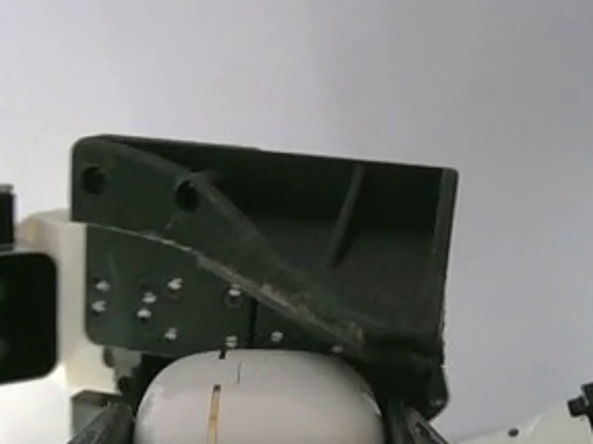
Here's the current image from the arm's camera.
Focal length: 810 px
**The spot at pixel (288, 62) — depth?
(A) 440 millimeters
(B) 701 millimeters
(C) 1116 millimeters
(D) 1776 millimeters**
(B) 701 millimeters

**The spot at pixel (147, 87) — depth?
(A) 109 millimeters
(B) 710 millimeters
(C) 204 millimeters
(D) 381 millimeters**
(B) 710 millimeters

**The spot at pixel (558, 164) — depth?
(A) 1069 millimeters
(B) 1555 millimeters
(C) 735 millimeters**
(C) 735 millimeters

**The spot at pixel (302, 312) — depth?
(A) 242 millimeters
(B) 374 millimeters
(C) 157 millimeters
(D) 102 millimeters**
(C) 157 millimeters

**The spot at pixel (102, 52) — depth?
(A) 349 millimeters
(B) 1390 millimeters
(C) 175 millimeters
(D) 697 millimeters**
(D) 697 millimeters

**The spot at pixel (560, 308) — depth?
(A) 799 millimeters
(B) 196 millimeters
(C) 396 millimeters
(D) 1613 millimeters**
(A) 799 millimeters

